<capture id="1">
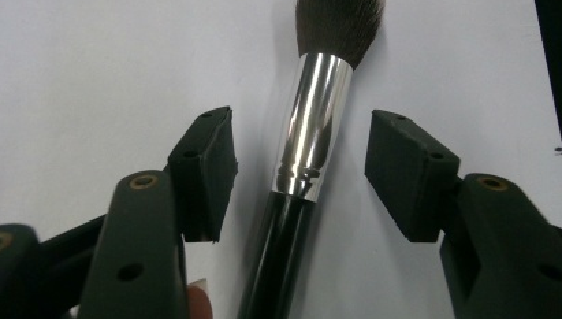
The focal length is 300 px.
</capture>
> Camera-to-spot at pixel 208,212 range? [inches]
3
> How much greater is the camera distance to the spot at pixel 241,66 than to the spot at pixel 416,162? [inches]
2
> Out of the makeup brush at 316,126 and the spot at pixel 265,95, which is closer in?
makeup brush at 316,126
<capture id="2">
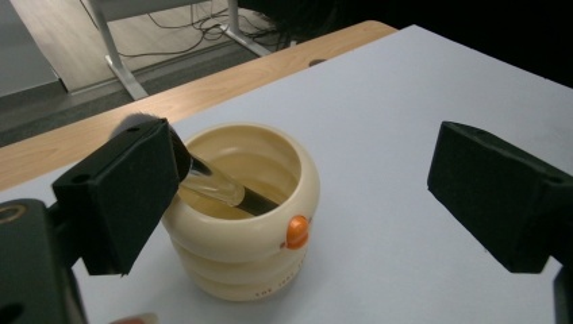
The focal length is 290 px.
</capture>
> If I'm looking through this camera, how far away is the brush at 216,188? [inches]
7
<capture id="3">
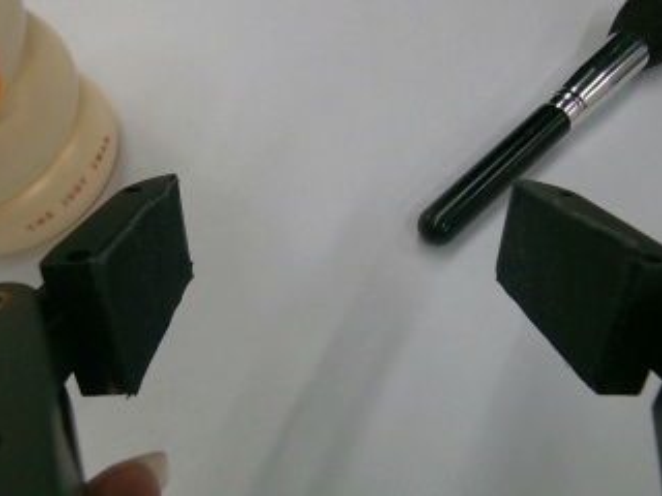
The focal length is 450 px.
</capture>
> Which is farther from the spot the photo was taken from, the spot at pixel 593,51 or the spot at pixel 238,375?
spot at pixel 593,51
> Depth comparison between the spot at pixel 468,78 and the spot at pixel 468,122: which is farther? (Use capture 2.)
spot at pixel 468,78
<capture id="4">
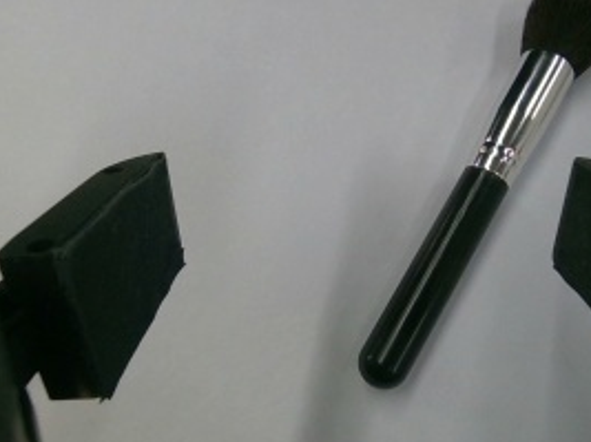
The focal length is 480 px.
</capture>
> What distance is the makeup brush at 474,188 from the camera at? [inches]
6
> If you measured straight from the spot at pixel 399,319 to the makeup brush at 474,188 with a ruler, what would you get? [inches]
2
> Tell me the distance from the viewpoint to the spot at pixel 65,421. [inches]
7
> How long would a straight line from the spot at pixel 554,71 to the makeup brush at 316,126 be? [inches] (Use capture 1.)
4
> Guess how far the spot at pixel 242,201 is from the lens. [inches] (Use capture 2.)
8
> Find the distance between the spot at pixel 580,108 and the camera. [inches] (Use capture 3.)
8
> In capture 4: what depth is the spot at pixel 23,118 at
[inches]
9
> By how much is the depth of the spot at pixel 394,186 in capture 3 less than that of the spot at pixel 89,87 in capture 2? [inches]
55
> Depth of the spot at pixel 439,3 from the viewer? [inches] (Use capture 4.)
8
